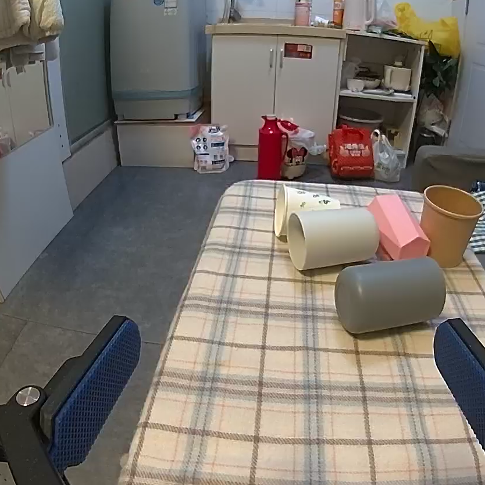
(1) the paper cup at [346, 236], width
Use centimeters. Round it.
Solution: 7 centimeters
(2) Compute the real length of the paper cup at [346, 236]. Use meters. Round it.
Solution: 0.12 meters
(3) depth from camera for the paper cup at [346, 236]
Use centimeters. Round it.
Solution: 43 centimeters
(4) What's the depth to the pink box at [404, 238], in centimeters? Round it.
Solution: 44 centimeters
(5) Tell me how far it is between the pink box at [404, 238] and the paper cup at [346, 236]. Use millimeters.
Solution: 81 millimeters
